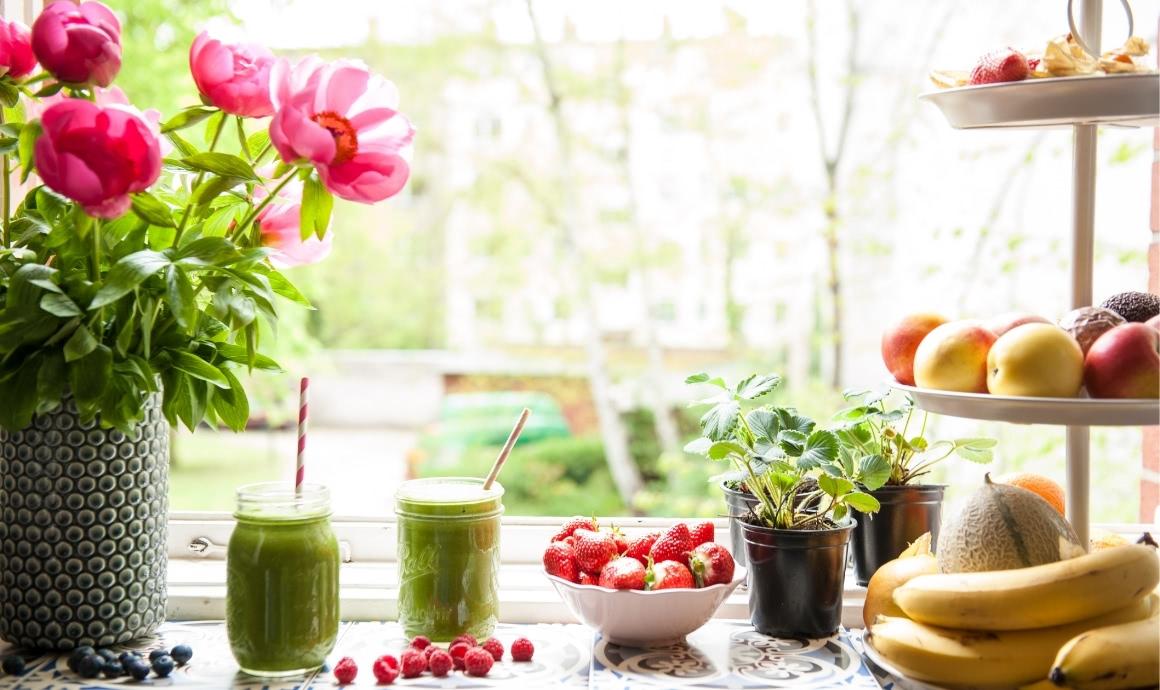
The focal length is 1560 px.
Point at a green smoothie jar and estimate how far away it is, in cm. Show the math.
Pixel: (281, 580)
Endpoints: (278, 675), (285, 485)
Size in the image = √((285 − 278)² + (675 − 485)²) = 190 px
Real size ≈ 13.2 cm
Depth = focal length × real size / size in the image = 1560 × 13.2 / 190 = 108.4 cm
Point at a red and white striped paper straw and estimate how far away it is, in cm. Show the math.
Pixel: (302, 434)
Endpoints: (299, 492), (304, 376)
Size in the image = √((304 − 299)² + (492 − 376)²) = 116 px
Real size ≈ 8.1 cm
Depth = focal length × real size / size in the image = 1560 × 8.1 / 116 = 108.9 cm
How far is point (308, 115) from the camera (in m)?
1.038
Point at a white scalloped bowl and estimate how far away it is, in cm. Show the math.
Pixel: (644, 610)
Endpoints: (570, 610), (718, 608)
Size in the image = √((718 − 570)² + (610 − 608)²) = 148 px
Real size ≈ 10.5 cm
Depth = focal length × real size / size in the image = 1560 × 10.5 / 148 = 110.7 cm
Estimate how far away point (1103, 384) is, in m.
1.009
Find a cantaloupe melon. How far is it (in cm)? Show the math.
Pixel: (1005, 532)
Endpoints: (939, 538), (1071, 527)
Size in the image = √((1071 − 939)² + (538 − 527)²) = 132 px
Real size ≈ 9.0 cm
Depth = focal length × real size / size in the image = 1560 × 9.0 / 132 = 106.4 cm
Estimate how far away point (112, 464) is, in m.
1.088
